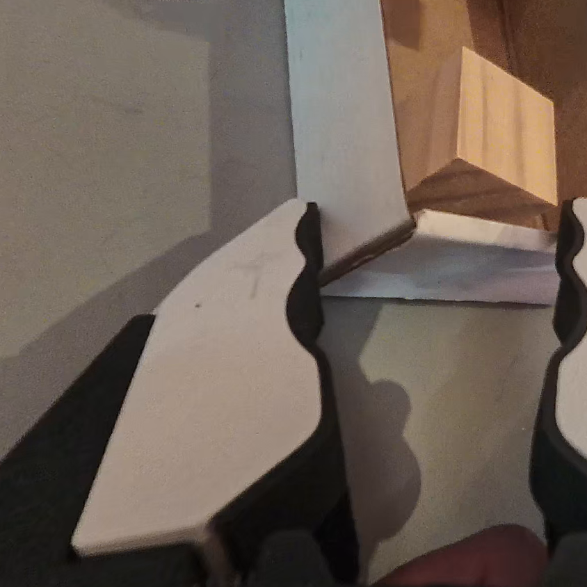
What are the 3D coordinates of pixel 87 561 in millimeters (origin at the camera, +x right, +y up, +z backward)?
(-19, -27, -69)

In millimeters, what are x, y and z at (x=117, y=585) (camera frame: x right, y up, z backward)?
(-16, -29, -65)

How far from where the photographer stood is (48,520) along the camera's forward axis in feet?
0.24

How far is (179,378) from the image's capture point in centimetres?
8.7

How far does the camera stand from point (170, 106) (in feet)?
0.50

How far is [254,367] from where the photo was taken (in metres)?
0.09

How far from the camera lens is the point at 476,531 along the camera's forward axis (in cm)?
15.8

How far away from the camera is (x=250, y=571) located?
0.07 meters

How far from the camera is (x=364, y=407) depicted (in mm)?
154

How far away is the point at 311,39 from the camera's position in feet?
0.51

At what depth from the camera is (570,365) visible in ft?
0.24
